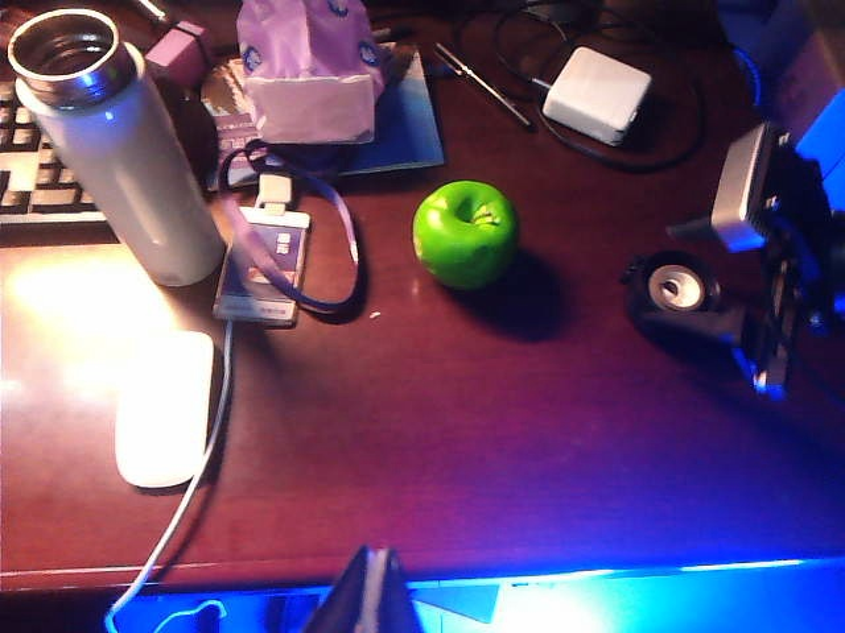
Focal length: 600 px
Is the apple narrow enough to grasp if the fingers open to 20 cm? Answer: Yes
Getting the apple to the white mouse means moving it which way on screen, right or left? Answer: left
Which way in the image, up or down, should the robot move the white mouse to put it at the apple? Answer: up
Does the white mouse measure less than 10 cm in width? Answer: Yes
